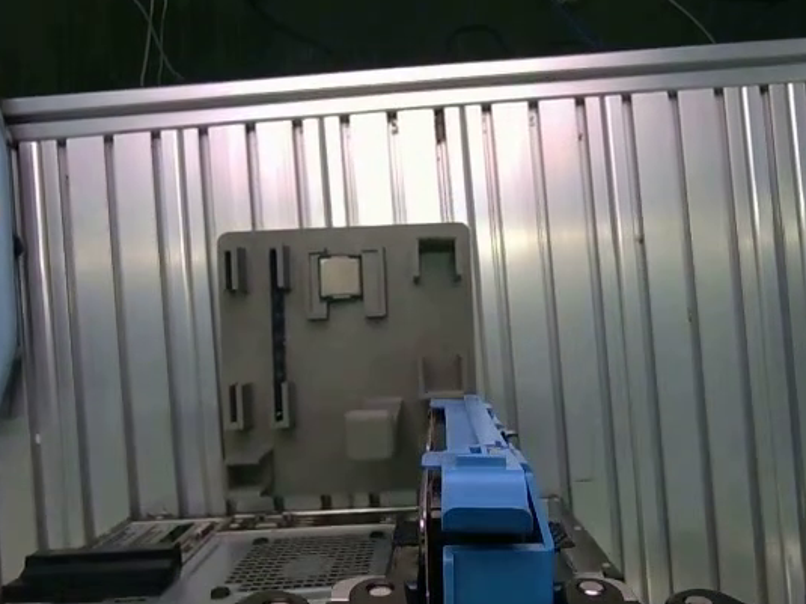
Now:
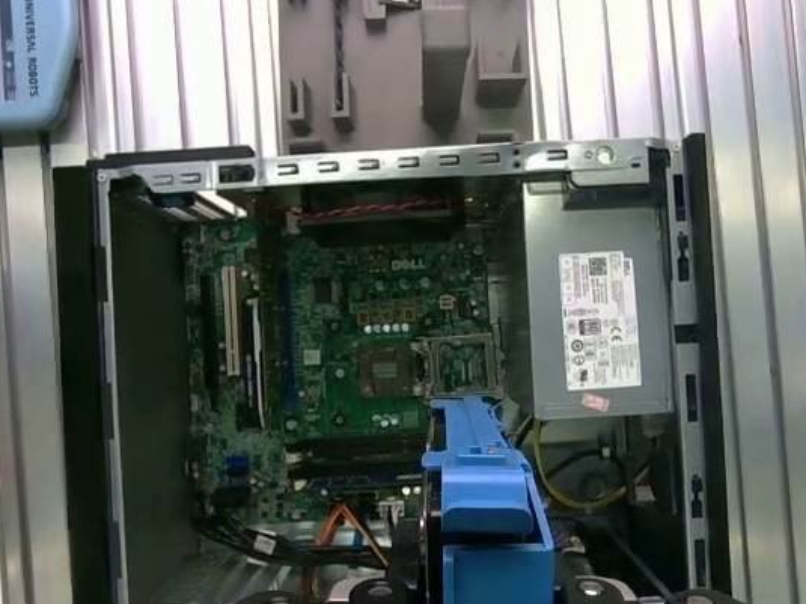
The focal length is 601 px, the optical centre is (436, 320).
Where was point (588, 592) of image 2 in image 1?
on the gripper
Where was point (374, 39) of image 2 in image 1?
[316, 335]
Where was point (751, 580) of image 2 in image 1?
out of view
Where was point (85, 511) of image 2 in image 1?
out of view
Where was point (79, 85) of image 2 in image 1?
[20, 381]
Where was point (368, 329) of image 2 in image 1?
out of view
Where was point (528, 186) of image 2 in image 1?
out of view
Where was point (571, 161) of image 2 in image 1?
hidden
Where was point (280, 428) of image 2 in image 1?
out of view
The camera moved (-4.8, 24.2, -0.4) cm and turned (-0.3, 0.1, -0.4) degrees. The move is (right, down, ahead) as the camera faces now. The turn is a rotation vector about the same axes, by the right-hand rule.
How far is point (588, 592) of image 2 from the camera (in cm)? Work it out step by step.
Match in image 1: it moves with the camera, so can't triangulate
Estimated depth ≈ 11.4 cm
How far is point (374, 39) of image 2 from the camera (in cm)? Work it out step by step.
Match in image 1: (316, 335)
Lens distortion: small
Corrected for the turn = (316, 335) rotated by (0.3, -0.1, 0.4) degrees = (315, 331)
Parallax in y = 331 - 39 = 292 px
Pixels from centre = 331 - 320 = 11 px
Depth = (focal length * move down - pixels from centre * move ahead) / parallax = (601 * 24.2 - 11 * (-0.4)) / 292 = (14544.2 - (-4.4)) / 292 = 14548.6 / 292 = 49.8 cm
